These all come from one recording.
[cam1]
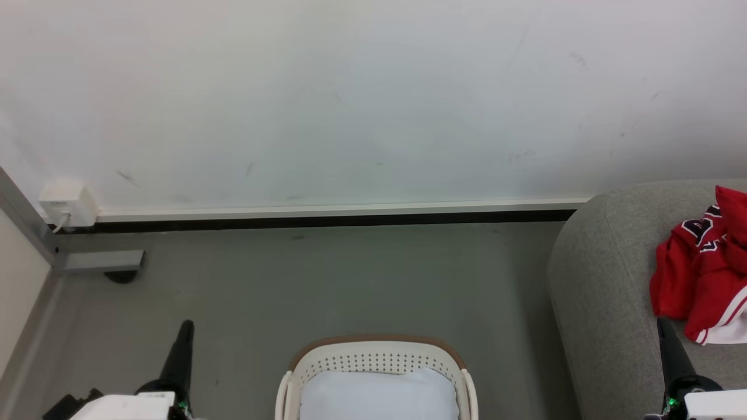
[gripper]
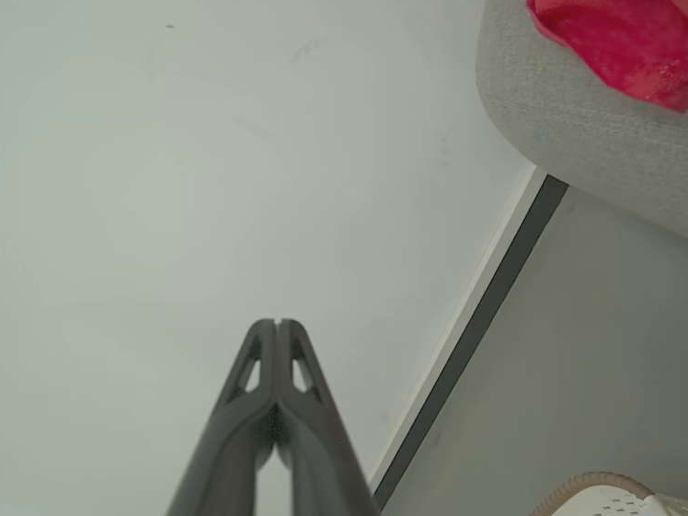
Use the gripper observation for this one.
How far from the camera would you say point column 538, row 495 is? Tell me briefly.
621 mm or so.
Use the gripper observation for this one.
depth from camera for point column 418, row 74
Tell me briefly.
About 613 mm from the camera.
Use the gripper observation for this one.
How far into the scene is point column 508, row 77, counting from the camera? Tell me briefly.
It's roughly 343 mm from the lens.
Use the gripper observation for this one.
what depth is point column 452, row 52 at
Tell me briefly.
Depth: 613 mm.
